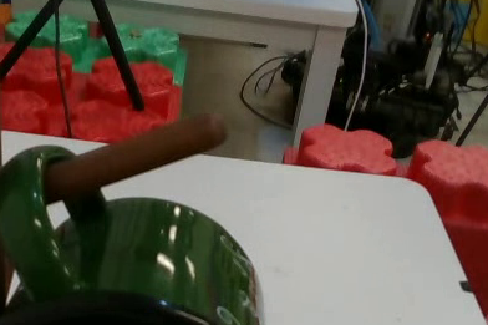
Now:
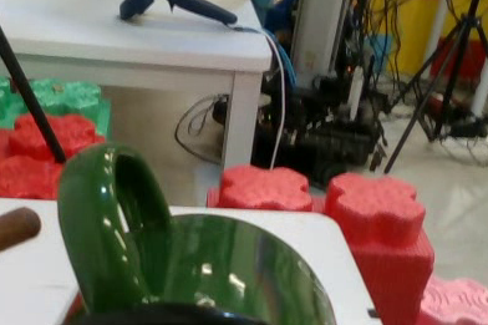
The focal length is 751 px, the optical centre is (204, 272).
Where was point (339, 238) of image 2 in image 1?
[429, 205]
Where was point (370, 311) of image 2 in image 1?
[462, 284]
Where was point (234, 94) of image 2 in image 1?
[315, 50]
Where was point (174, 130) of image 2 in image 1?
[240, 88]
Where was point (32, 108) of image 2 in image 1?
[116, 52]
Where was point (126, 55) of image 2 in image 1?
[207, 3]
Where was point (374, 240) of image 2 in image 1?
[458, 212]
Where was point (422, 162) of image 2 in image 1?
out of view
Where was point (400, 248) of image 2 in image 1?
[485, 222]
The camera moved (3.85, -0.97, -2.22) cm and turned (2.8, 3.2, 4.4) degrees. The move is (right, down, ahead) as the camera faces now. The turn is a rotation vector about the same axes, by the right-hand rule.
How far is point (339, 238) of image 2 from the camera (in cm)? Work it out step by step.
Match in image 1: (429, 205)
Lens distortion: small
Without the rotation = (429, 205) rotated by (-2.8, -3.2, -4.4) degrees = (379, 227)
Disparity in x = 379 − 339 = 40 px
Pixels from centre = 379 − 204 = 175 px
Depth = (focal length × move right − pixels from centre × move ahead) / disparity = (751 × 3.85 − 175 × (-2.22)) / 40 = (2891.35 − (-388.5)) / 40 = 3279.85 / 40 = 82.0 cm
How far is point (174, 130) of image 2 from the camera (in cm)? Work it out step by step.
Match in image 1: (240, 88)
Lens distortion: small
Without the rotation = (240, 88) rotated by (-2.8, -3.2, -4.4) degrees = (185, 126)
Disparity in x = 185 − 174 = 11 px
Pixels from centre = 185 − 204 = -19 px
Depth = (focal length × move right − pixels from centre × move ahead) / disparity = (751 × 3.85 − (-19) × (-2.22)) / 11 = (2891.35 − 42.18) / 11 = 2849.17 / 11 = 259.0 cm
